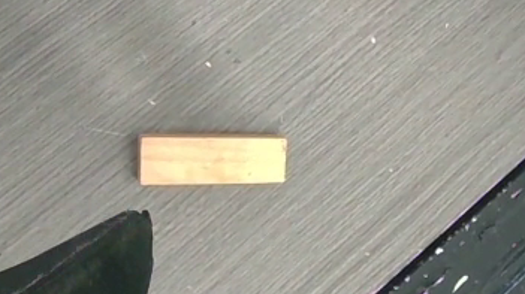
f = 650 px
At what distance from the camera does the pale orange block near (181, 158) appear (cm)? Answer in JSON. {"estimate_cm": 32.4}
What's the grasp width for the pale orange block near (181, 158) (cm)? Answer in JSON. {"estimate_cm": 2.5}
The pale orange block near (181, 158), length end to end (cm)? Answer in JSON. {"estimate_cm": 7.4}
